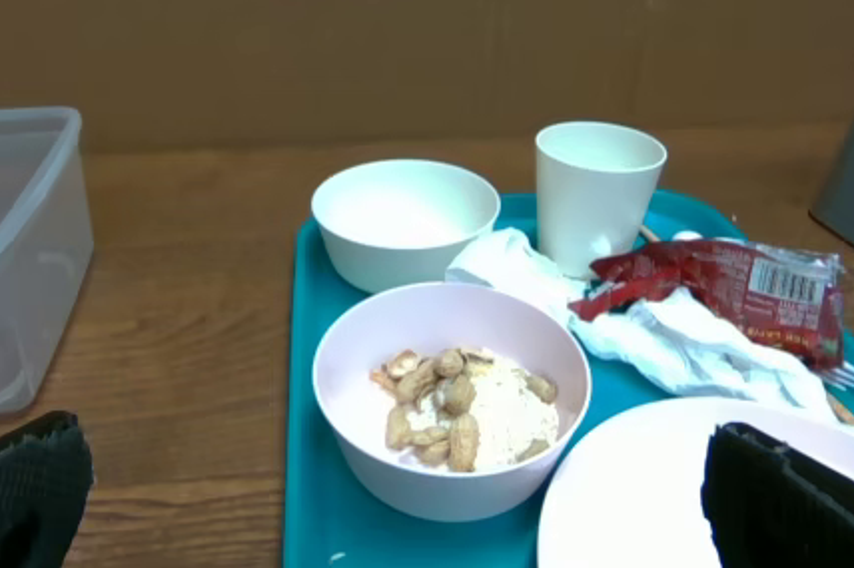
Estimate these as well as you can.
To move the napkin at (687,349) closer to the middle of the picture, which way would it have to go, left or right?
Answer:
left
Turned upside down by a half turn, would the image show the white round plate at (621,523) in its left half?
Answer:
yes
